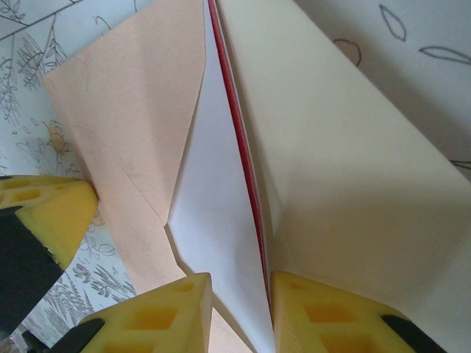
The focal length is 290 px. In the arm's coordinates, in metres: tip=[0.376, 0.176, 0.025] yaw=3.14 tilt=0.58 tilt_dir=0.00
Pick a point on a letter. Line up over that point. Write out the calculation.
Letter: at (213, 220)
Where the gripper would land: (258, 265)
Gap right in the picture ≈ -0.019 m
Gap up in the picture ≈ 0.013 m
Picture right, in the arm's axes = (cos(yaw), sin(yaw)) = (cos(3.14), sin(3.14)) = (-1.000, 0.002)
Picture up, in the arm's axes = (-sin(yaw), cos(yaw)) = (-0.002, -1.000)
Move = gap right × picture right + gap up × picture up = -0.019 × (-1.000, 0.002) + 0.013 × (-0.002, -1.000) = (0.019, -0.013) m
Target = tip + move = (0.376, 0.176) + (0.019, -0.013) = (0.395, 0.163) m
Length of the move = √(0.019² + (-0.013)²) = 0.023 m
Lined up before the move (within 0.02 m)? 0.023 ≥ 0.02, so no
